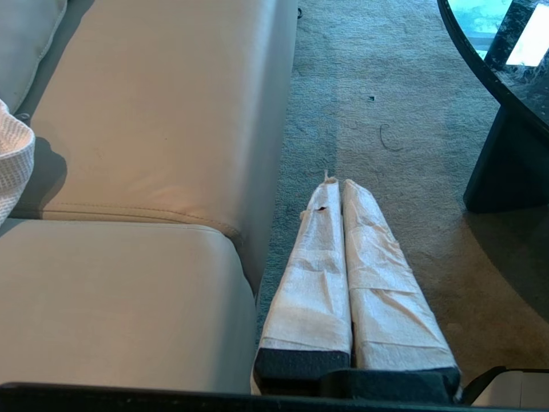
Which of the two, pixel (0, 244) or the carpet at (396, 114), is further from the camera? the carpet at (396, 114)
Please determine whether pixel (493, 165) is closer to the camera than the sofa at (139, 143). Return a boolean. false
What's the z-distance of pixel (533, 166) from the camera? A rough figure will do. about 66 cm
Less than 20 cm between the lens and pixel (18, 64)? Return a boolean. false
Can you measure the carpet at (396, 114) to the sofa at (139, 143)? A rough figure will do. about 78 cm
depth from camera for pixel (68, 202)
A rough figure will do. about 37 cm
